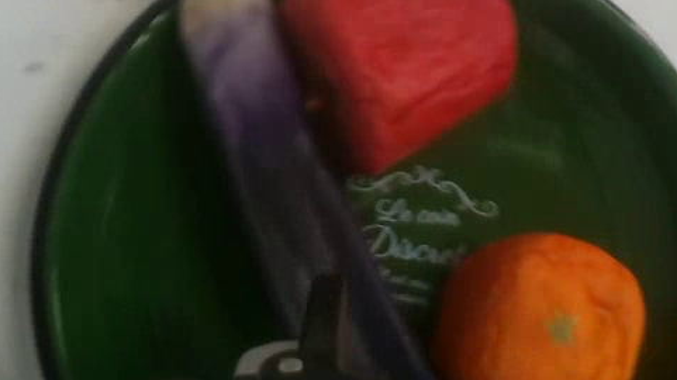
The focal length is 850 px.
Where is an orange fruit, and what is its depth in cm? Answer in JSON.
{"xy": [541, 330], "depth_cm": 24.4}
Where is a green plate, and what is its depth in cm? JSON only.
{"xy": [656, 159], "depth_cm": 29.9}
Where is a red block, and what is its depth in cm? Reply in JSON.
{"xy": [404, 40], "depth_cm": 24.5}
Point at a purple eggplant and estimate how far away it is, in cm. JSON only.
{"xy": [255, 109], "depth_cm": 25.2}
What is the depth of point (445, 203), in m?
0.298
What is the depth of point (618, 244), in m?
0.300
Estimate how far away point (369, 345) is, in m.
0.243
